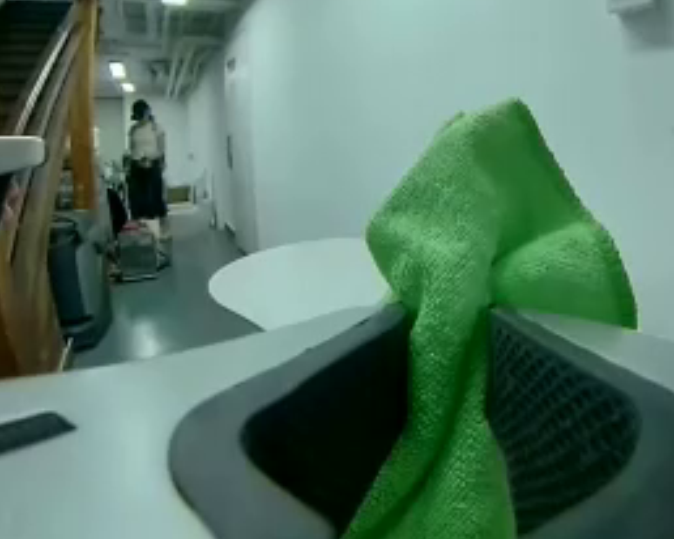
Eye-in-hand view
Looking at this photo, would you say pixel [87, 139] is nearer to the camera than pixel [434, 346]? (yes/no) No.
Of pixel [176, 260] and pixel [424, 446], which lies nearer to the camera? pixel [424, 446]
I'd like to know which is nearer the camera: pixel [421, 320] or pixel [406, 77]. pixel [421, 320]
Where along the depth axis is pixel [508, 401], counting from the camera in centimeters? Just the number. 10.1
Judging from the image, how far is pixel [508, 401] from pixel [406, 77] in centimeters? Just the number. 118.7
So how far is pixel [176, 260] from pixel [87, 139] in centimeters? Just the number. 147.9
what is distance between pixel [424, 446] and pixel [421, 320]
Measure in centimeters. Just the number. 3.6
